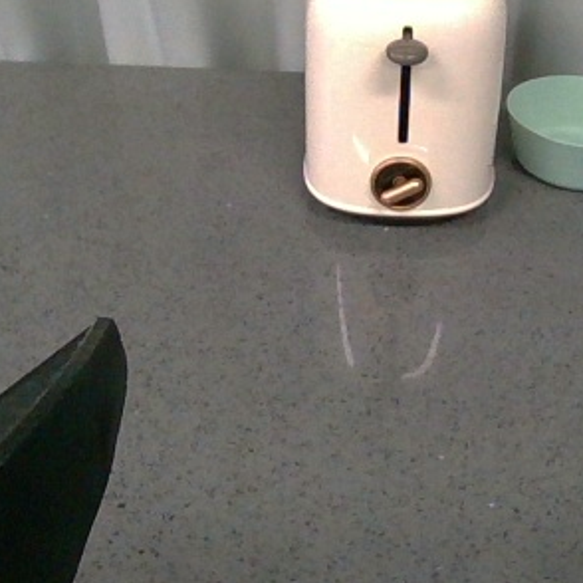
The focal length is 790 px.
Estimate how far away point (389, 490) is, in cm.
36.8
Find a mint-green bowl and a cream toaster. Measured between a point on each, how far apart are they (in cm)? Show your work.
Mint-green bowl: pixel (582, 153), depth ≈ 56.5 cm
Cream toaster: pixel (405, 46), depth ≈ 45.8 cm
Gap in the image plane ≈ 14.4 cm
Depth gap = 56.5 − 45.8 = 10.7 cm
Straight-line distance = √(gap in the image plane² + depth gap²) = √(14.4² + 10.7²) = 17.9 cm
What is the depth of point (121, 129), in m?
0.68
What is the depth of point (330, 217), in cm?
56.3
